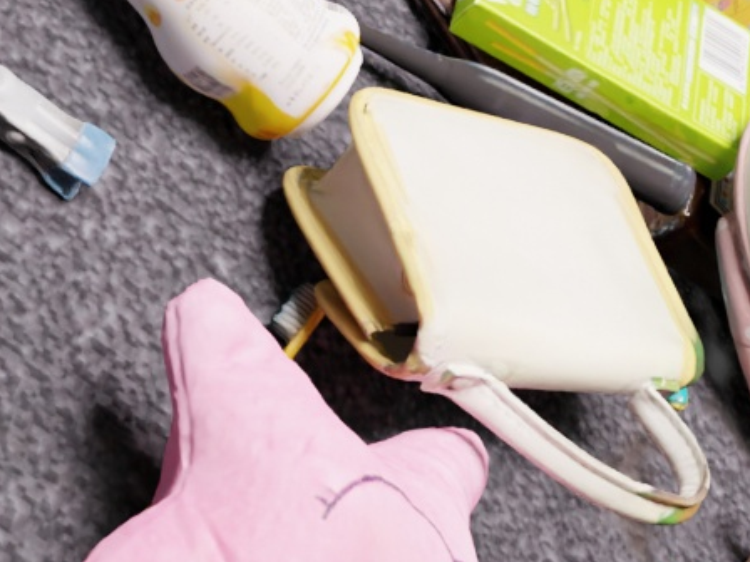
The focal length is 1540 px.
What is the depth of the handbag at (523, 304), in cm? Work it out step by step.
Opposite edges: (283, 193), (705, 458)
True size: about 19.4 cm
Apparent size = sqrt((705 - 283)^2 + (458 - 193)^2) = 498 px
Distance from the camera = focal length * true size / apparent size = 1540 * 19.4 / 498 = 60.0 cm
